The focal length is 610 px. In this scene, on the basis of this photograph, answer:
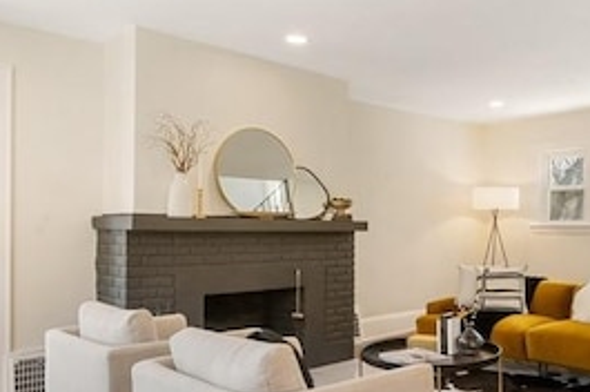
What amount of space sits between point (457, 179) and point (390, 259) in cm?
149

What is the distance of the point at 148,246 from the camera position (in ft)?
14.0

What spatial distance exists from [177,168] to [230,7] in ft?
4.02

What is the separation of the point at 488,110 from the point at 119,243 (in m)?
4.23

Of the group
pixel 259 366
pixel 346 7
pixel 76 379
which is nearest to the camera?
pixel 259 366

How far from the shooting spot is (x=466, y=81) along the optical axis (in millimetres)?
5369

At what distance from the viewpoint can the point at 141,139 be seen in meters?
4.42

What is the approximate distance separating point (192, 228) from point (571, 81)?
138 inches

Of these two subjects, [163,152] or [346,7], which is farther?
[163,152]

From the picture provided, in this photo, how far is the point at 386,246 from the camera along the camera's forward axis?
6.47 meters

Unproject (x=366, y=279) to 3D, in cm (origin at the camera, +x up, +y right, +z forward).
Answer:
(-88, 78, 627)

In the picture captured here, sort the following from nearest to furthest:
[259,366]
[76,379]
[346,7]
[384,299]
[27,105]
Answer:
[259,366] < [76,379] < [346,7] < [27,105] < [384,299]

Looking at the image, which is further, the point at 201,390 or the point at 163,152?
the point at 163,152

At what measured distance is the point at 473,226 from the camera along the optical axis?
24.2 feet

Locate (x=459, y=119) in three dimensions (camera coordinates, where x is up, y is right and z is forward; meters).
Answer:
(0.92, 2.02, 7.16)

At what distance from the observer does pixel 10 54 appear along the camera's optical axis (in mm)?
4467

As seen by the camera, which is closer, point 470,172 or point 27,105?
point 27,105

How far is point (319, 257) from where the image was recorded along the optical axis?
5.15 metres

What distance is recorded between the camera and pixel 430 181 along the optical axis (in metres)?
6.94

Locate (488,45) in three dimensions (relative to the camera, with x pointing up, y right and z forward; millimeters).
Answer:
(1104, 1448, 4371)

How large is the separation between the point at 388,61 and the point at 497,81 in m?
1.16

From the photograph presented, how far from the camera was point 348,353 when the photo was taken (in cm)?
525

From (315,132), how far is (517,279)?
7.19 feet
